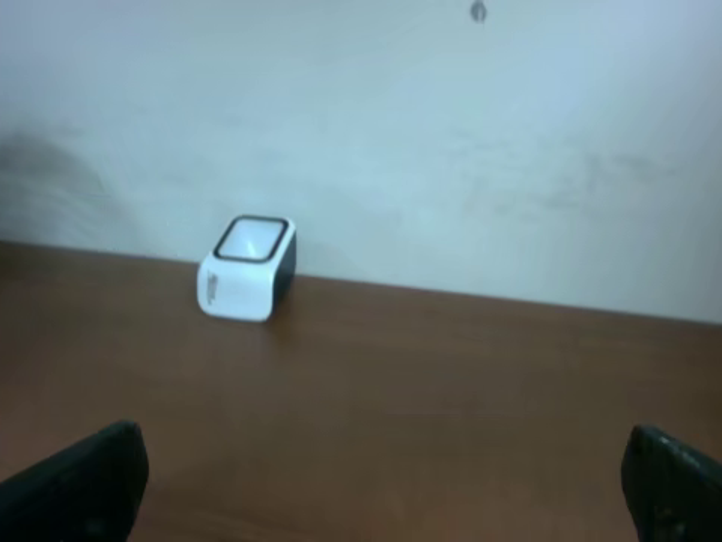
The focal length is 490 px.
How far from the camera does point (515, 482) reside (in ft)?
1.19

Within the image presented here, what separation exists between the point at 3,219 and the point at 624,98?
0.88m

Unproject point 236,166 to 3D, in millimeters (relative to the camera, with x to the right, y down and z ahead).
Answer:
(-164, -139, 656)

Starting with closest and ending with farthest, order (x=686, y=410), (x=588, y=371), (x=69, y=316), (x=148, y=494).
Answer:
1. (x=148, y=494)
2. (x=686, y=410)
3. (x=588, y=371)
4. (x=69, y=316)

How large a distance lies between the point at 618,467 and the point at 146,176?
65.6 cm

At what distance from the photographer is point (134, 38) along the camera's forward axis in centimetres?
61.8

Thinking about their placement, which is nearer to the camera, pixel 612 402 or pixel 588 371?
pixel 612 402

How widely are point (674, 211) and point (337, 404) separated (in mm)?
463

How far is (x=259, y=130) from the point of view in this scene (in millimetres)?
631

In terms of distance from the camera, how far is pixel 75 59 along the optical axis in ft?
2.11

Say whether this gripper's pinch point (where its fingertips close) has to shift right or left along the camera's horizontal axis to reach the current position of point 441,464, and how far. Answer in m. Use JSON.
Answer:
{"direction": "right", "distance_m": 0.059}

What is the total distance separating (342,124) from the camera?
0.61 m

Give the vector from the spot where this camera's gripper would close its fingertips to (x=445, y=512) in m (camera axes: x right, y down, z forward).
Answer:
(0.055, 0.134, 0.242)

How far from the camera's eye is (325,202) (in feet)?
2.14

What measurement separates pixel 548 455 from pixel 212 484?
0.26m

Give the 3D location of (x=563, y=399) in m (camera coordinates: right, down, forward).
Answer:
(0.194, 0.123, 0.458)

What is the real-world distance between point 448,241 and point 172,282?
1.216ft

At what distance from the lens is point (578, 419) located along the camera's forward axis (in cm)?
43.1

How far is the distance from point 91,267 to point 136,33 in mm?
316

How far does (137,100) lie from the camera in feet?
2.13

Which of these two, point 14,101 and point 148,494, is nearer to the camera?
point 148,494

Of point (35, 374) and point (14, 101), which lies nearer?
point (35, 374)

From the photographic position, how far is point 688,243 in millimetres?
583

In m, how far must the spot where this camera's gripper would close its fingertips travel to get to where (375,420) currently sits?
0.34

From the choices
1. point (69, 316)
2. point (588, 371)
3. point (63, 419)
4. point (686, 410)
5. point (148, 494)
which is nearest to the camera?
point (148, 494)

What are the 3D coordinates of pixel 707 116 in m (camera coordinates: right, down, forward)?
(0.390, -0.174, 0.526)

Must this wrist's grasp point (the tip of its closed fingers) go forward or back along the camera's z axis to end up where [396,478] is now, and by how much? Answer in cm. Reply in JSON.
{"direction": "forward", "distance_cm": 27.0}
